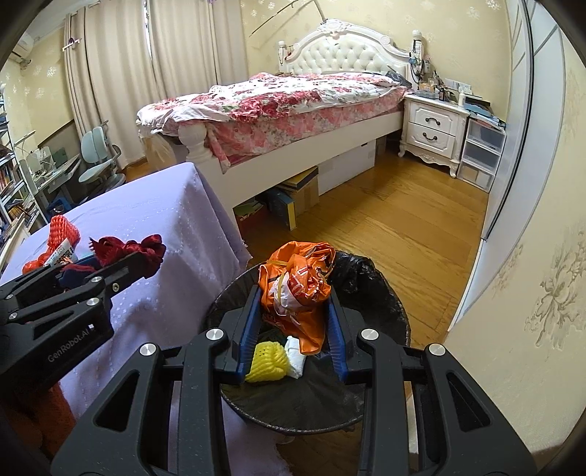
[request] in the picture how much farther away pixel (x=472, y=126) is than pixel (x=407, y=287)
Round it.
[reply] Roughly 0.31 m.
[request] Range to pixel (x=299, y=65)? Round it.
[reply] It's roughly 2.22 m from the lens.
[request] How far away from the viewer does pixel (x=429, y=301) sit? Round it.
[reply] It's 0.74 m away.
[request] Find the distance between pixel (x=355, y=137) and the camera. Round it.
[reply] Roughly 1.22 m.
